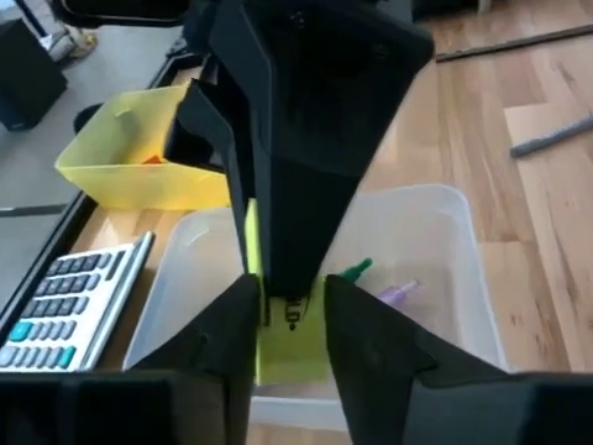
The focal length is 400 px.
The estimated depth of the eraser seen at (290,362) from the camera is 4 inches.
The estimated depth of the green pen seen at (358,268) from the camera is 11 inches.
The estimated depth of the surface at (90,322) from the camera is 11 inches.
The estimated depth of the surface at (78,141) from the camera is 16 inches.
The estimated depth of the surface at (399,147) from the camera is 14 inches.
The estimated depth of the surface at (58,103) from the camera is 121 inches.
